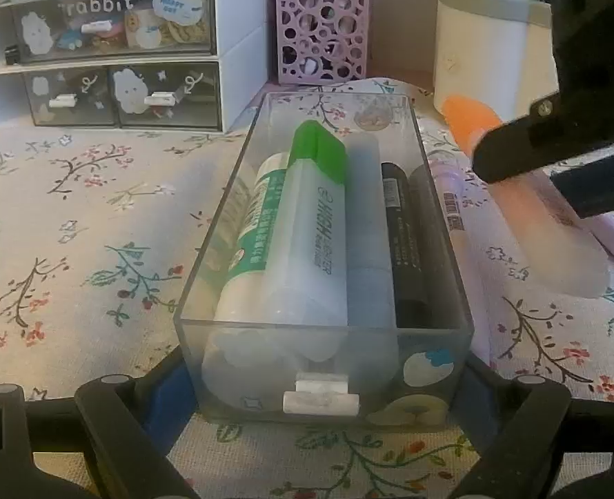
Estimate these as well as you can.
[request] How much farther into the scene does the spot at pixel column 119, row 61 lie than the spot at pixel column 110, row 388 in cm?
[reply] Around 19.4 cm
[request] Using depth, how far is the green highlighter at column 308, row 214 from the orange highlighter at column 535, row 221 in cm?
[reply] Around 6.6 cm
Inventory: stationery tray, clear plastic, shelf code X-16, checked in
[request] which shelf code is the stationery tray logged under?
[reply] X-16
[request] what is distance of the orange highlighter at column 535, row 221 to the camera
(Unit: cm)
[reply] Around 13.7 cm
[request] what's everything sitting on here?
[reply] A tabletop covered with a pale cloth printed with small flowers and sprigs.
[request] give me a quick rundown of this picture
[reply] A clear plastic drawer holding a green-capped highlighter and other stick-shaped items sits on a floral cloth, with an orange highlighter and a pink-lilac pen to its right, small drawers and containers behind, and dark gripper parts at the edges.
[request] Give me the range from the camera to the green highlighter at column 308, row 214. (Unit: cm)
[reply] Around 14.7 cm
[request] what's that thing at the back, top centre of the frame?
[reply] It's a pinkish-purple holder with a pattern of round holes in it.
